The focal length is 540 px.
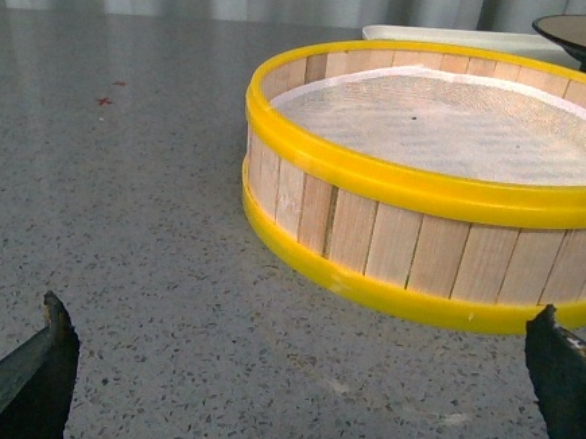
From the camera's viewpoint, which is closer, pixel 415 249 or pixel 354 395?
pixel 354 395

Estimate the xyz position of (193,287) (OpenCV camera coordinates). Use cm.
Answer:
(-4.4, 3.0, 23.6)

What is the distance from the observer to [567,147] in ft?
1.11

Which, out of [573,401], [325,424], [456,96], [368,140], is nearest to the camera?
[573,401]

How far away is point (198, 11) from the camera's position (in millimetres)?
743

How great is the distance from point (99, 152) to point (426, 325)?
0.23 metres

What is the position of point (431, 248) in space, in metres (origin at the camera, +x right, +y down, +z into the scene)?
(0.054, 0.011, 0.214)

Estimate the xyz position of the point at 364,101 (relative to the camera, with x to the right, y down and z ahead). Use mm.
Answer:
(48, -80, 371)

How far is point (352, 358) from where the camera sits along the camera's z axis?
0.685 ft

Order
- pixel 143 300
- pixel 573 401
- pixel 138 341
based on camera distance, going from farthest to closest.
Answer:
pixel 143 300
pixel 138 341
pixel 573 401

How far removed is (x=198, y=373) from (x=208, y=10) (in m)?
0.65

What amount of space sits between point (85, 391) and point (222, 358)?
5.0 cm

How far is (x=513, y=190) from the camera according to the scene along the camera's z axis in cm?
20.0

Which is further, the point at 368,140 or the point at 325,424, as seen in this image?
the point at 368,140

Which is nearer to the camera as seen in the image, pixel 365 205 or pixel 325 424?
pixel 325 424

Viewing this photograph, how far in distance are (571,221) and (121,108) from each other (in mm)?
333

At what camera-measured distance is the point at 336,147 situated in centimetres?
21.8

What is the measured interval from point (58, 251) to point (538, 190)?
208 millimetres

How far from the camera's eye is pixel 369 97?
376 mm

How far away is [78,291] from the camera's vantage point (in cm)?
22.6

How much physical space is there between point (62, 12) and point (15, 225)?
581 mm

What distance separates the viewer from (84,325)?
208 mm

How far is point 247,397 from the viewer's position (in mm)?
187
